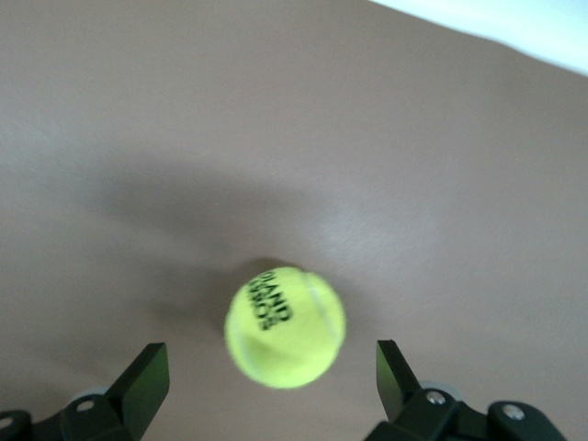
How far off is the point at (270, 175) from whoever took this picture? ~24.0 centimeters
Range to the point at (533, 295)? ~25.1 centimeters
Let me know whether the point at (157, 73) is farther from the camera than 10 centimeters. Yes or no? yes
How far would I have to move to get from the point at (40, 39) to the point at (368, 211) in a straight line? ~24.5 centimeters
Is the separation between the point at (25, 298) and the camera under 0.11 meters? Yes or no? no
